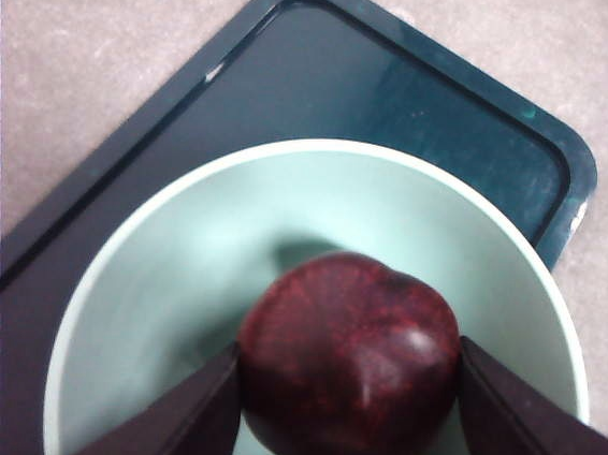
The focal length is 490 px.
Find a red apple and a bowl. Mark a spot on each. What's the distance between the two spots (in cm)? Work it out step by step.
Red apple: at (349, 342), depth ≈ 10.4 cm
Bowl: at (163, 297), depth ≈ 13.7 cm
Gap in the image plane ≈ 5.3 cm
Depth gap = 13.7 - 10.4 = 3.3 cm
Distance = √(gap in the image plane² + depth gap²) = √(5.3² + 3.3²) = 6.2 cm
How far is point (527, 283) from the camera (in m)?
0.12
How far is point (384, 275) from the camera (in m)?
0.12
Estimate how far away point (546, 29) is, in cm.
23.3
